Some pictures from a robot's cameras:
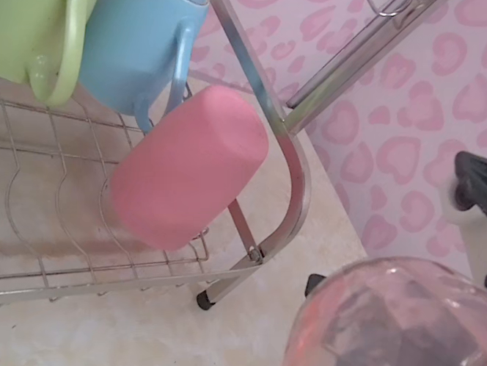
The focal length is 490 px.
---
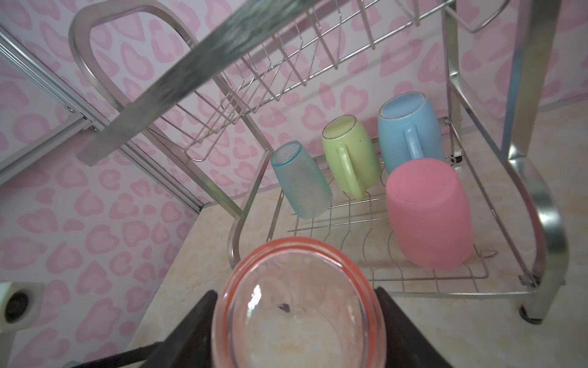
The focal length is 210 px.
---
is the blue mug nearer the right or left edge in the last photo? right
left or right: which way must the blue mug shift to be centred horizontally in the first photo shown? right
